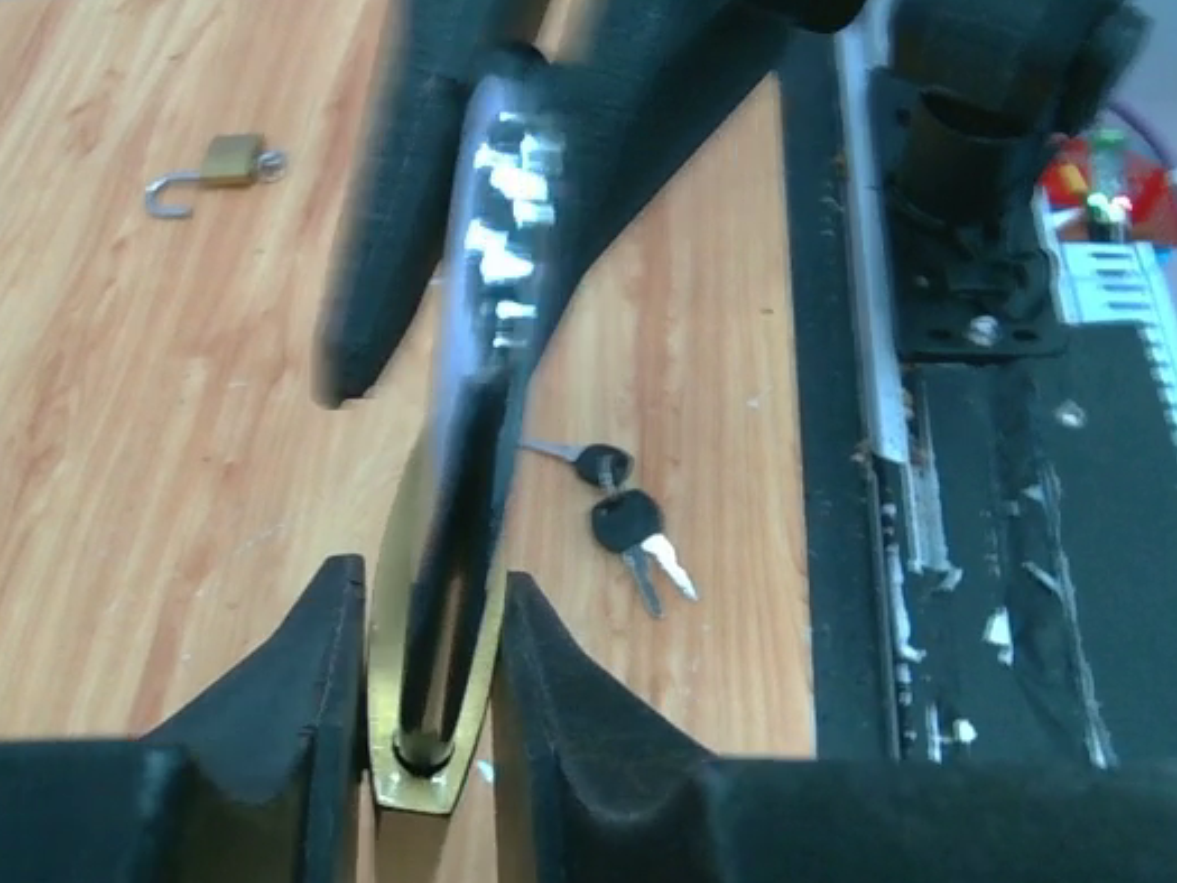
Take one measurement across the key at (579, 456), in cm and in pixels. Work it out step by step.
Real size: about 4.3 cm
Edges: (542, 441), (629, 476)
Size in pixels = sqrt((629 - 542)^2 + (476 - 441)^2) = 94 px
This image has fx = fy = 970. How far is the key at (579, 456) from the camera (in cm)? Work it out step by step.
Depth = focal length * real size / size in pixels = 970 * 4.3 / 94 = 44.4 cm
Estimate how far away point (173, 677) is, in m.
0.409
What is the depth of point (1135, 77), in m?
0.510
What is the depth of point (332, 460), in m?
0.456
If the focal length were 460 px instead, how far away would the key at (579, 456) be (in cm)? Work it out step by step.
Depth = focal length * real size / size in pixels = 460 * 4.3 / 94 = 21.0 cm
